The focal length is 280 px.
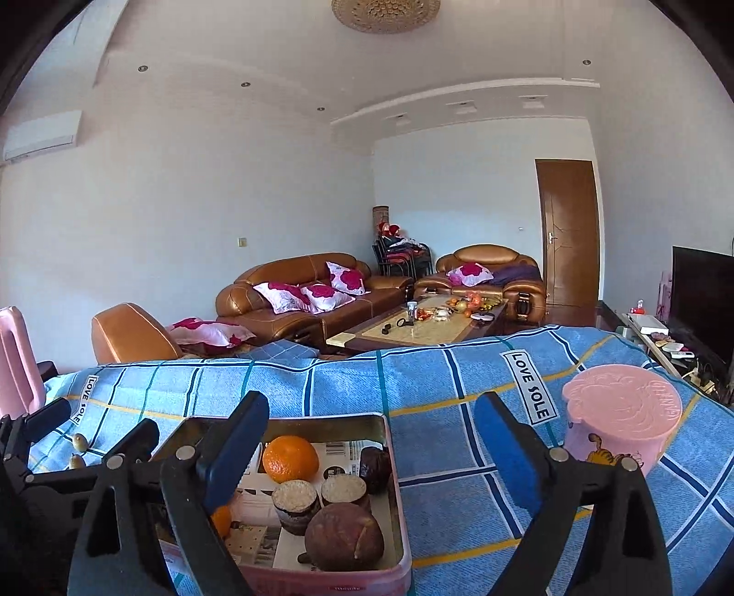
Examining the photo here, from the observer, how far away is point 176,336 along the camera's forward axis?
1.135 m

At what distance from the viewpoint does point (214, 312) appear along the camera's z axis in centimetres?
232.8

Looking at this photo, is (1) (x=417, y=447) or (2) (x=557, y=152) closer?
(1) (x=417, y=447)

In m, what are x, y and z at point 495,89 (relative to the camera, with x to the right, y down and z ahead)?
(1.517, -2.734, 2.325)

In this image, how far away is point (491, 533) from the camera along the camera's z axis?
0.137 m

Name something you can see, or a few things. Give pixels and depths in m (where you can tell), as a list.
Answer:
- mandarin (290, 459): 0.196 m
- brown fruit (344, 537): 0.114 m
- pink lidded cup (621, 420)

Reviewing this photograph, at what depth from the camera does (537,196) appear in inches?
126.33

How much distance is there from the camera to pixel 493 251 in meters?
3.411

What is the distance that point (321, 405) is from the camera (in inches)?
10.75

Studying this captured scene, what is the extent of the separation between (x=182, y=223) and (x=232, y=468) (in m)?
2.618

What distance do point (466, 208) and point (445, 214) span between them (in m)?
0.338

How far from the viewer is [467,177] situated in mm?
3646

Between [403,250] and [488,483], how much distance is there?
3806mm

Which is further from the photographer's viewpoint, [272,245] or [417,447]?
[272,245]

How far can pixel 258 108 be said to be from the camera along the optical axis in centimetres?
238.1

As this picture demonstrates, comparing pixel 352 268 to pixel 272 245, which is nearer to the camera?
pixel 272 245

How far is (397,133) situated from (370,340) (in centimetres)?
396.3

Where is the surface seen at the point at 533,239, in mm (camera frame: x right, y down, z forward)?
(2297, -1072, 3393)
